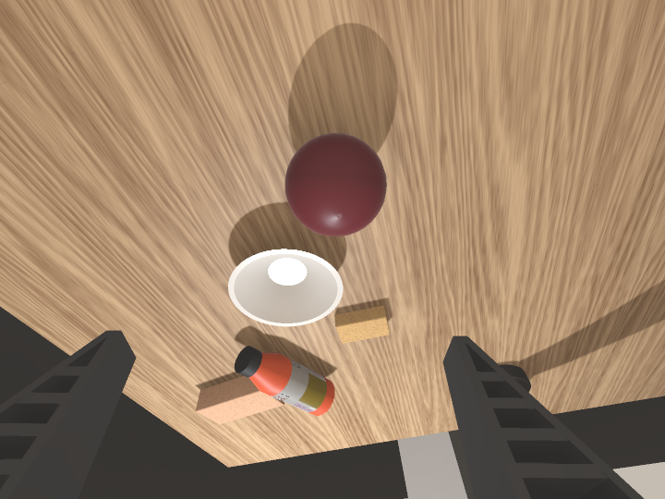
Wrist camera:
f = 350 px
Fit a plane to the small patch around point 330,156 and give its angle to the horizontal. 63°
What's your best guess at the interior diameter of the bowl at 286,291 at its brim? 3 inches
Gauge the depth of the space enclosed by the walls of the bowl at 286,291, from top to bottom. 1 inch
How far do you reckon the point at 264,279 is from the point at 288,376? 5 inches
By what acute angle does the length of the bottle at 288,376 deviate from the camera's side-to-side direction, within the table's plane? 49°
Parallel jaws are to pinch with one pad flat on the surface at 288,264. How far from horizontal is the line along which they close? 90°
